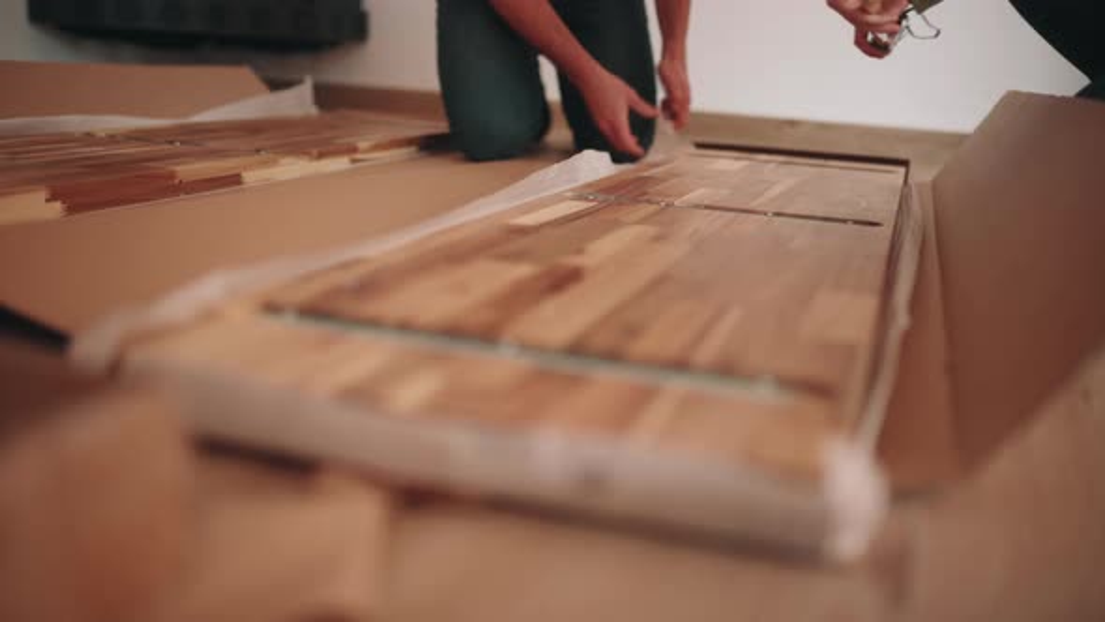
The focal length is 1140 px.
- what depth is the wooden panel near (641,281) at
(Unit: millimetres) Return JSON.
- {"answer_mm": 912}
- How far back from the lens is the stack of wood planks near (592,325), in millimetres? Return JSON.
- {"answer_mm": 811}
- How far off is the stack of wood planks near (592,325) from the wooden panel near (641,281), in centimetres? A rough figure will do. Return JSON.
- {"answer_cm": 11}
